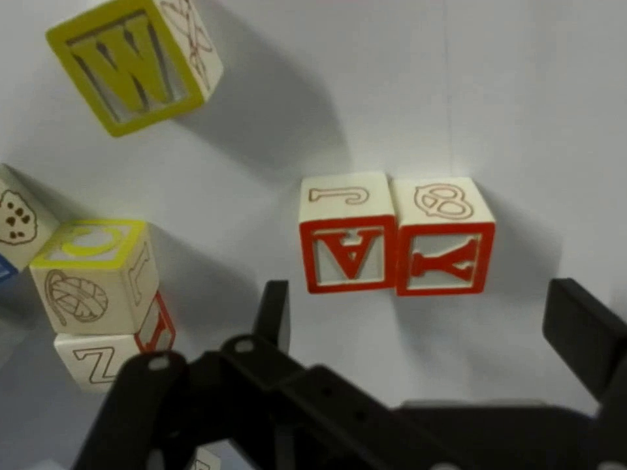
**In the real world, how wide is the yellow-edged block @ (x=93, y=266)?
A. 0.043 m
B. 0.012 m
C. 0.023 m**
A. 0.043 m

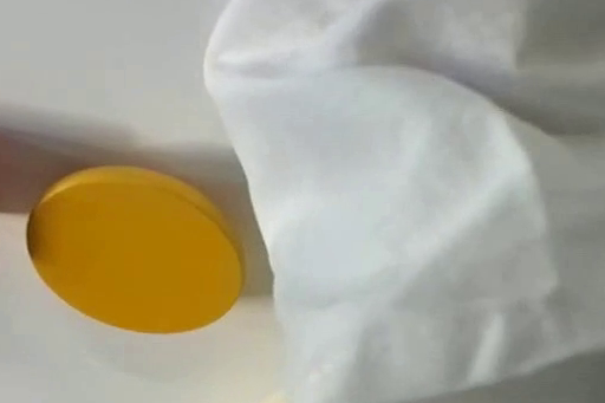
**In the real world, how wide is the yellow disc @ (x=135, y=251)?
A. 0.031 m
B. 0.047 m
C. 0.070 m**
C. 0.070 m

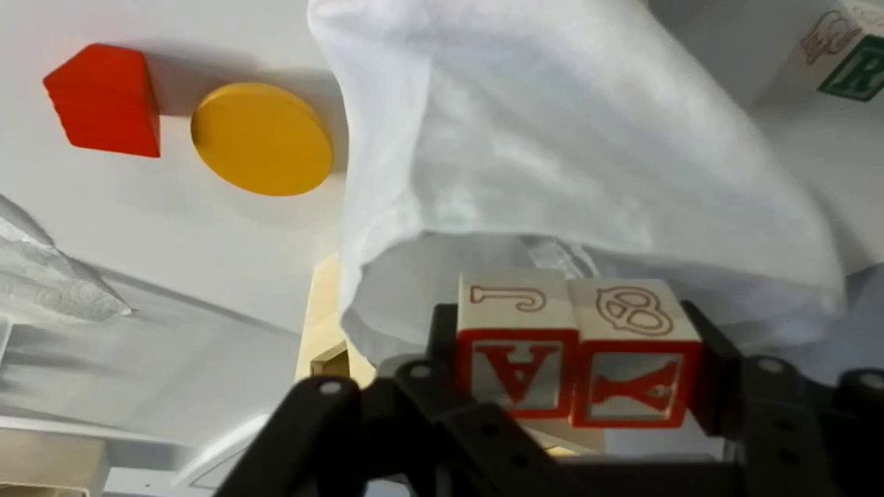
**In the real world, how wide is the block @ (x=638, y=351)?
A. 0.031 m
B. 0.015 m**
A. 0.031 m

